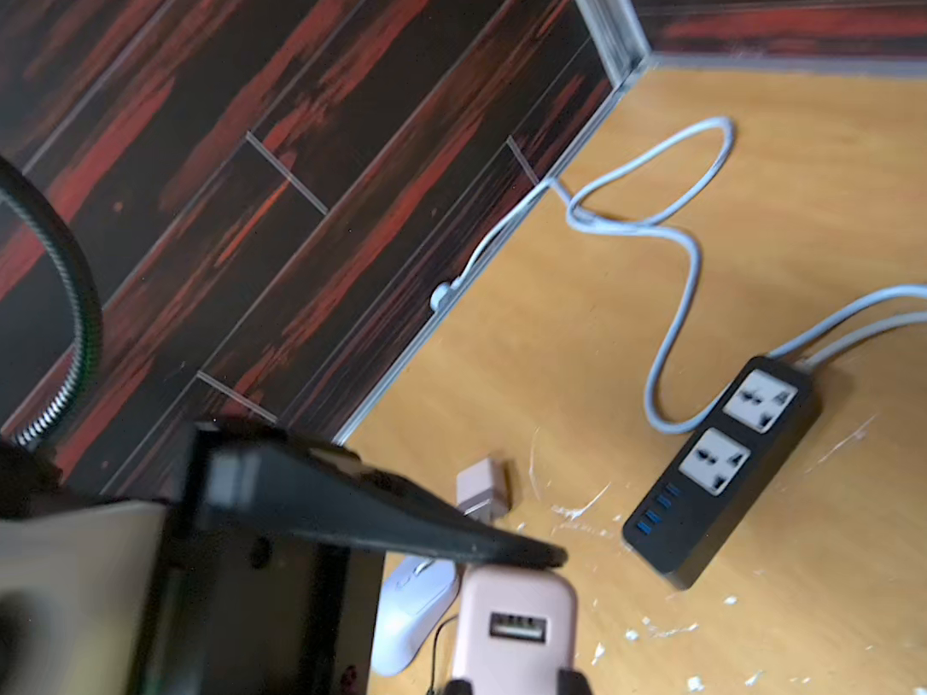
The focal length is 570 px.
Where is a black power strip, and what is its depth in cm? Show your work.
Pixel: (677, 529)
Edge pixels: (651, 563), (797, 368)
Apparent size = √((797 − 651)² + (563 − 368)²) = 244 px
Real size ≈ 15.5 cm
Distance from the camera = focal length × real size ÷ apparent size = 570 × 15.5 ÷ 244 = 36.2 cm
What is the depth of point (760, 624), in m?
0.349
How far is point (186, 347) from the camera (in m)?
0.639
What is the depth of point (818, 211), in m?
0.470
